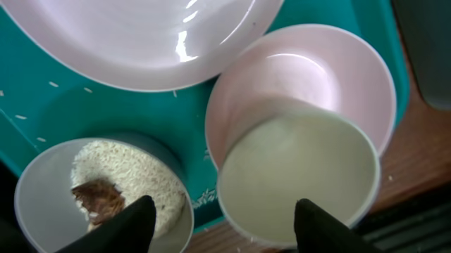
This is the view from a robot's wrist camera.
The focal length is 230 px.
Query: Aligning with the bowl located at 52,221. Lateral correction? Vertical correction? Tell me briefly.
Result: Shift it 13.1 cm to the left and 6.8 cm down.
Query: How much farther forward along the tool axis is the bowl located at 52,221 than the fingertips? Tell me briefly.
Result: It's 5.2 cm.
